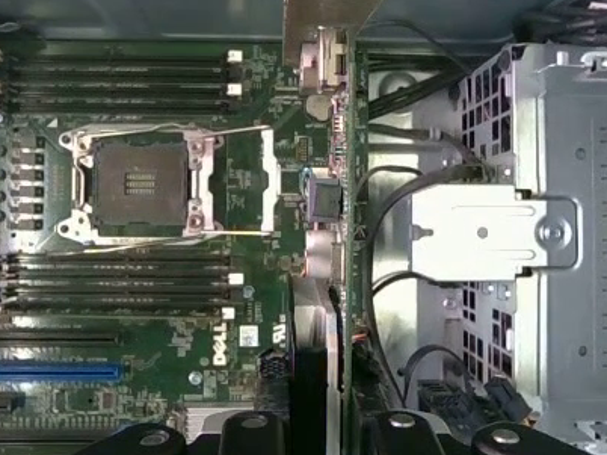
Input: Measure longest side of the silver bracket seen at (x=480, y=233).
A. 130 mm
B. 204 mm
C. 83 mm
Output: C
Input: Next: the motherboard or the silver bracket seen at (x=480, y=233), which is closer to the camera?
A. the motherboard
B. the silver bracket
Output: B
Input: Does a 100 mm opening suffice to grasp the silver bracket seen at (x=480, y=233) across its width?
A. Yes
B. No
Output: A
